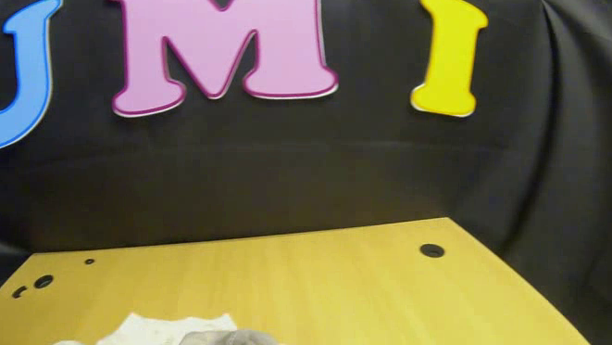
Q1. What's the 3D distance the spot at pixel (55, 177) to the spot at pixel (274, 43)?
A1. 19.3 in.

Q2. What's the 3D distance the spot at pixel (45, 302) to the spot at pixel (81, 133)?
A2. 15.7 in.

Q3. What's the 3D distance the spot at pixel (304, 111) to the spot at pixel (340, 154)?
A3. 4.7 in.

